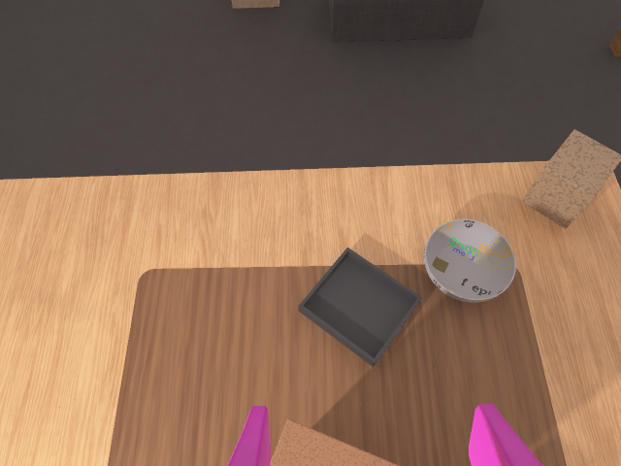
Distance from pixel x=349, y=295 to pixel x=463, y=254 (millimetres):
140
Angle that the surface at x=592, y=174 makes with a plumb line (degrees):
90
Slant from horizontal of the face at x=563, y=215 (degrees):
90
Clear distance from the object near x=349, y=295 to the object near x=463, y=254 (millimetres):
19
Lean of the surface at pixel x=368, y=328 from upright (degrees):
90
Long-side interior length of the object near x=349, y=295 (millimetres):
91
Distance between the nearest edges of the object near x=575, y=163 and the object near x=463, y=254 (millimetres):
75
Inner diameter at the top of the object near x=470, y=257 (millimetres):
94
